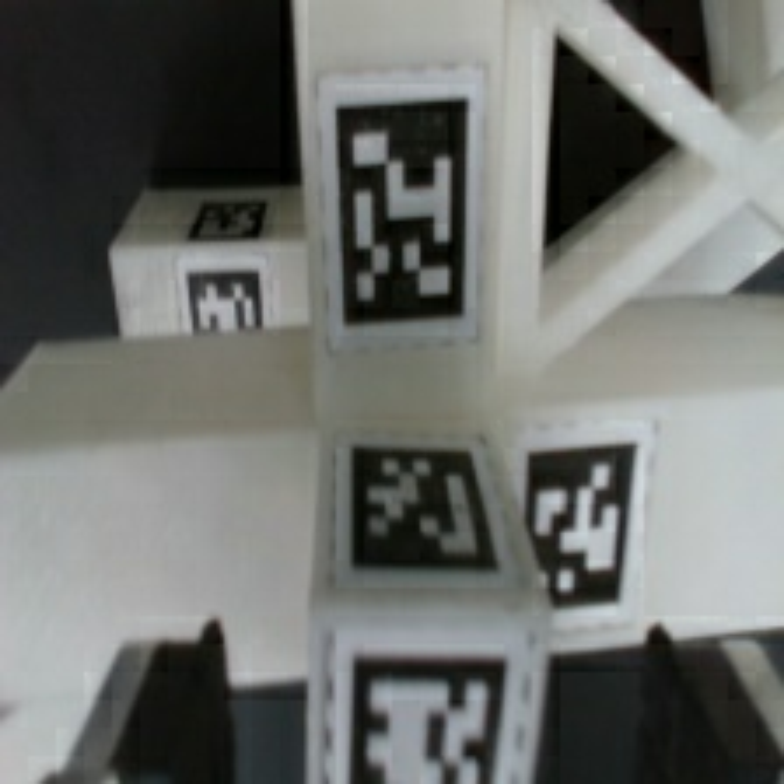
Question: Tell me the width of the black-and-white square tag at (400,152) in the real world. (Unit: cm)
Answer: It measures about 2.4 cm.

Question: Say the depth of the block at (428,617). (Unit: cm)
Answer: Looks like 7.1 cm.

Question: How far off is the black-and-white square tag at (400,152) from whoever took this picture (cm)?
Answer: The depth is 8.6 cm.

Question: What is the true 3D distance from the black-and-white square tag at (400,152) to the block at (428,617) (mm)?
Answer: Just about 40 mm.

